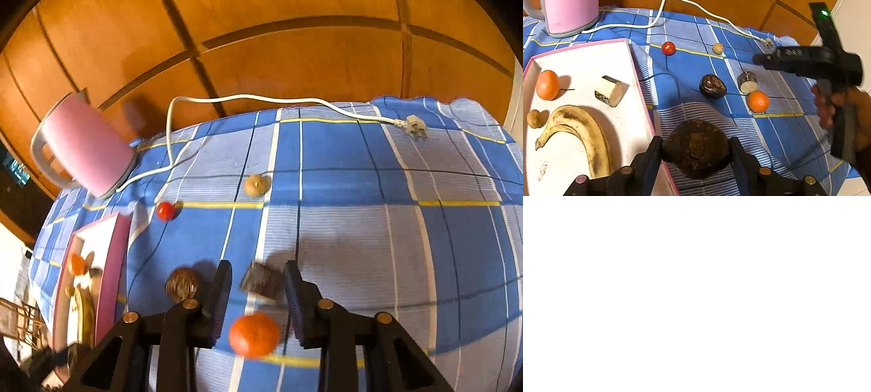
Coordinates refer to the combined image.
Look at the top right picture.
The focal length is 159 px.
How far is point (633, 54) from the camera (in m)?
0.25
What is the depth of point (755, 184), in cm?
6.6
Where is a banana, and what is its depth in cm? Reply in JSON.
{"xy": [580, 134], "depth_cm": 12.5}
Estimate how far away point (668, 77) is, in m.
0.22
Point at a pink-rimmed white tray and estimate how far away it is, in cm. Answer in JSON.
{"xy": [628, 111], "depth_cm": 18.6}
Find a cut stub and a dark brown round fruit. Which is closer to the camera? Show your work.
Cut stub: pixel (609, 90), depth: about 16.5 cm
Dark brown round fruit: pixel (696, 147), depth: about 9.8 cm
Depths: 9.8 < 16.5
Answer: dark brown round fruit
